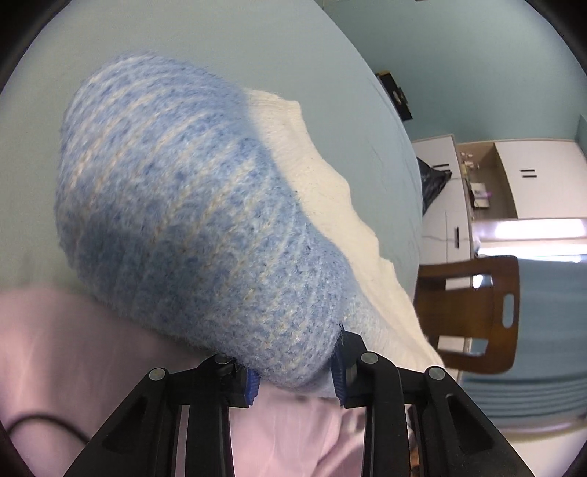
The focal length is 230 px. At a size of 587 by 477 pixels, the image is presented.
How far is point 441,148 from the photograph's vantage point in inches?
59.49

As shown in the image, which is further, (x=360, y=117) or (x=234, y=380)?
(x=360, y=117)

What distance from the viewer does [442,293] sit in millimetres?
797

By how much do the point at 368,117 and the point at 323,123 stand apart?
0.204 metres

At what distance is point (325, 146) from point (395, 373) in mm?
272

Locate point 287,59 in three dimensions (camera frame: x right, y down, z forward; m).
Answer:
(-0.013, -0.258, 0.218)

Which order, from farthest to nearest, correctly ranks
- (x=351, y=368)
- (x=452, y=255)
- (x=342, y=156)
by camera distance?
(x=452, y=255) > (x=342, y=156) > (x=351, y=368)

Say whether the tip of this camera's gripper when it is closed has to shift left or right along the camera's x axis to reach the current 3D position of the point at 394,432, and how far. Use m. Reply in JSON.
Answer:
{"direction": "right", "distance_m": 0.025}

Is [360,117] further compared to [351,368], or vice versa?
[360,117]

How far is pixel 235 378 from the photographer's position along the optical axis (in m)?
0.068

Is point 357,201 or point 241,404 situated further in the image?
point 357,201

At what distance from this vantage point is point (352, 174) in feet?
1.051

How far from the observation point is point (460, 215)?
1247 millimetres

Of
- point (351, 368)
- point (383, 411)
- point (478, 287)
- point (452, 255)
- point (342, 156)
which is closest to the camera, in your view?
point (383, 411)

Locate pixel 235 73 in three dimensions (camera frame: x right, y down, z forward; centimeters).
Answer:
(-6.2, -18.2, 16.7)

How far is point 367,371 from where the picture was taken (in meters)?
0.068

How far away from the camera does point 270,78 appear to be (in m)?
0.198

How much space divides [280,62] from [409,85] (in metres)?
1.784

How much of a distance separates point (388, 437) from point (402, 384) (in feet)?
0.089

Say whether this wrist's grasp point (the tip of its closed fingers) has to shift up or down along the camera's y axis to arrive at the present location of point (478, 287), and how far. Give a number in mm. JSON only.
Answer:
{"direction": "down", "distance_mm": 96}

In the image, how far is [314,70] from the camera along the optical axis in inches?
10.03

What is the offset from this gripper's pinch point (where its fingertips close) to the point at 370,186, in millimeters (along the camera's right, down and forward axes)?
(132, -155, 245)

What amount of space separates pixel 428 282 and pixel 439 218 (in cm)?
73.4

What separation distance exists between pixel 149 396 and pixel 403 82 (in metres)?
2.069

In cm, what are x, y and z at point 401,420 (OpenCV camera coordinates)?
(2.8, 4.4, 4.3)

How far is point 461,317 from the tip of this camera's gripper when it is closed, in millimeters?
888

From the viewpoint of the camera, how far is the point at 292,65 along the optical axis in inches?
8.78
